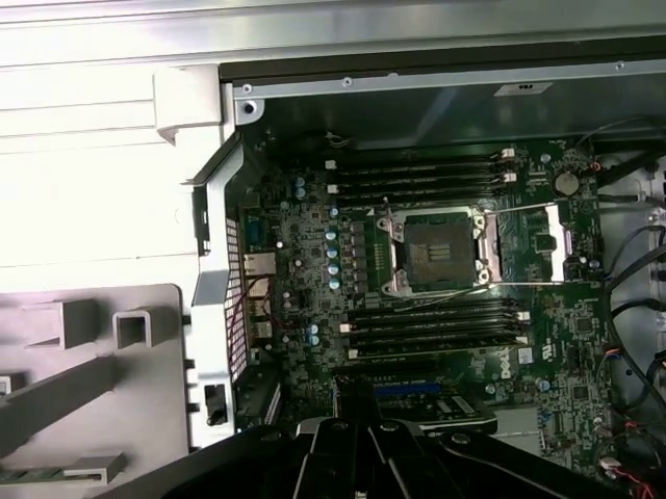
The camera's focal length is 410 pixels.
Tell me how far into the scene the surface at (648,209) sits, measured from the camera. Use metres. Estimated at 0.366 metres.
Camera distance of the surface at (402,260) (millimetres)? It's roughly 350 millimetres from the lens.
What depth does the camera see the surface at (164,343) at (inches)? I'd say 14.3 inches.
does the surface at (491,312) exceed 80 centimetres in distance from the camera no
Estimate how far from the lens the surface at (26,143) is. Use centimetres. Roughly 37.1 centimetres from the viewpoint.
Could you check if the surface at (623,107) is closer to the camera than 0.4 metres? yes
